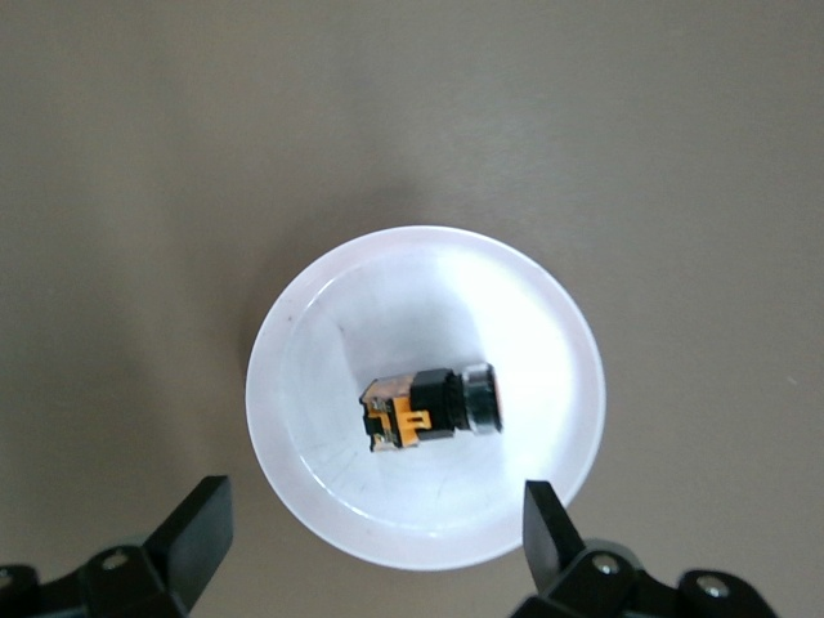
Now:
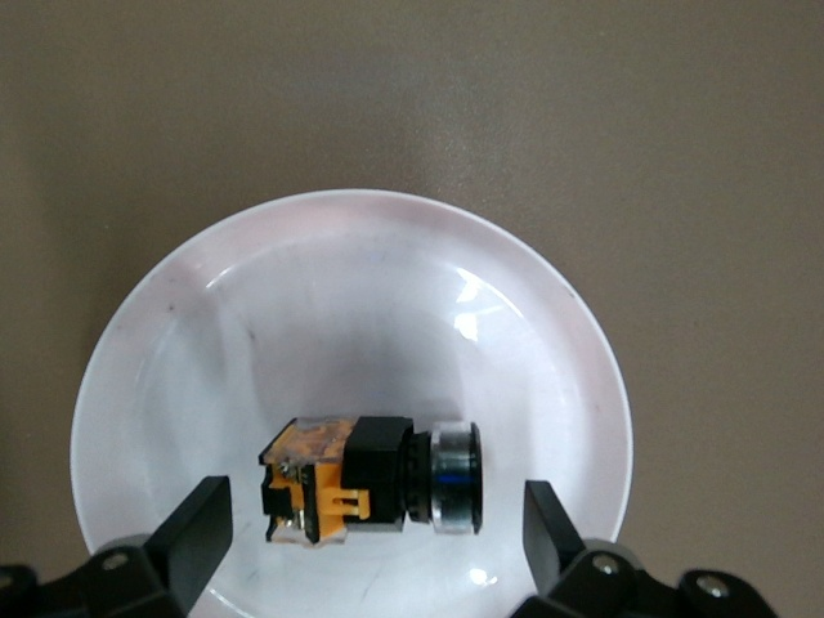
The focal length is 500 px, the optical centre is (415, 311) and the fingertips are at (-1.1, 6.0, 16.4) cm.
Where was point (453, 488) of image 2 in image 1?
[480, 404]
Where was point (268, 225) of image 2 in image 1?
[342, 258]
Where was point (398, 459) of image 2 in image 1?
[443, 390]
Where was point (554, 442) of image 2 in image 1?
[548, 370]
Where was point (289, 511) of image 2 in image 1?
[381, 431]
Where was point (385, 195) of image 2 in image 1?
[412, 228]
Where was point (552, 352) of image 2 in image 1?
[540, 312]
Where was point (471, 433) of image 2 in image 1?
[488, 370]
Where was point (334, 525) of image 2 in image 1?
[410, 435]
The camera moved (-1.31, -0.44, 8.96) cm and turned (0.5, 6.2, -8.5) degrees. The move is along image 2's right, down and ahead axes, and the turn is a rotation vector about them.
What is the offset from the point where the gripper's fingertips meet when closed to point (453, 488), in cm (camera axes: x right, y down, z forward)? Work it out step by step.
In image 1: (480, 404)
Lens distortion: small
Without the rotation = (480, 404) rotated by (-0.5, -6.2, 8.5) degrees = (411, 412)
Parallax in y = 412 − 488 = -76 px
Pixels from centre = 412 − 311 = 101 px
Depth = (focal length × move down − pixels from centre × move ahead) / parallax = (500 × (-0.44) − 101 × 8.96) / (-76) = (-220 − 904.96) / (-76) = -1124.96 / (-76) = 14.8 cm
Right of the camera = (x − centre x) × depth / focal length = (453 − 415) × 14.8 / 500 = 1.1 cm
Down from the camera = (y − centre y) × depth / focal length = (488 − 311) × 14.8 / 500 = 5.2 cm
Offset = (right, down, depth) − fingertips = (1.1, 5.2, 14.8) − (-1.1, 6.0, 16.4) = (2.2, -0.8, -1.6) cm
Would the fingertips close on that exact spot? maybe
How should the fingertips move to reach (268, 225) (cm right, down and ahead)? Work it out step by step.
In image 1: (342, 258)
Lens distortion: small
Without the rotation = (342, 258) rotated by (-0.5, -6.2, 8.5) degrees = (295, 247)
Parallax in x = 295 − 268 = 27 px
Pixels from centre = 295 − 415 = -120 px
Depth = (focal length × move right − pixels from centre × move ahead) / parallax = (500 × (-1.31) − (-120) × 8.96) / 27 = (-655 − (-1075.2)) / 27 = 420.2 / 27 = 15.6 cm
Right of the camera = (x − centre x) × depth / focal length = (268 − 415) × 15.6 / 500 = -4.6 cm
Down from the camera = (y − centre y) × depth / focal length = (225 − 311) × 15.6 / 500 = -2.7 cm
Offset = (right, down, depth) − fingertips = (-4.6, -2.7, 15.6) − (-1.1, 6.0, 16.4) = (-3.5, -8.7, -0.8) cm
Would the fingertips close on that exact spot? no
